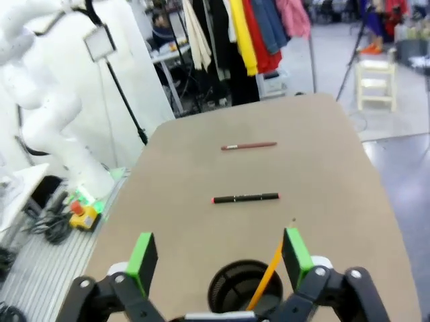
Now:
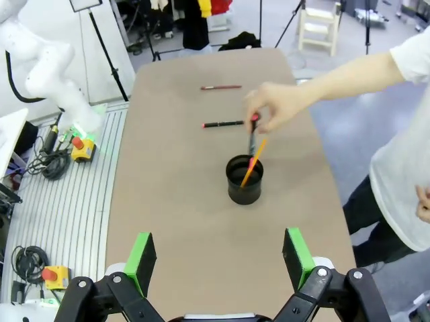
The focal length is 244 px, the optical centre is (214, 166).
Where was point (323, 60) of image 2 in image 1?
[384, 118]
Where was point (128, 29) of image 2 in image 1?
[181, 96]
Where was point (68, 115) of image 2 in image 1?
[72, 175]
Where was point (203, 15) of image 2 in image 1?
[249, 73]
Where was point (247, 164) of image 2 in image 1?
[259, 272]
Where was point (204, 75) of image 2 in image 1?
[230, 131]
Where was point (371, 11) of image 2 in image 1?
[425, 56]
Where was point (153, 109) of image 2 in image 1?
[157, 175]
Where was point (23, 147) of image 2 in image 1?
hidden
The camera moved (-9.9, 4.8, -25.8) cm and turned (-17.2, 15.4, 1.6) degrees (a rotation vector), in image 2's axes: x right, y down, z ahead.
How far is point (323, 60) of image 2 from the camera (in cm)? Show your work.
Same point in image 1: (384, 118)
Lens distortion: too large to triangulate
Estimated depth ≈ 235.1 cm
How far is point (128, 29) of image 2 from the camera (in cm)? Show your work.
Same point in image 1: (181, 96)
Lens distortion: too large to triangulate
Estimated depth ≈ 290.1 cm
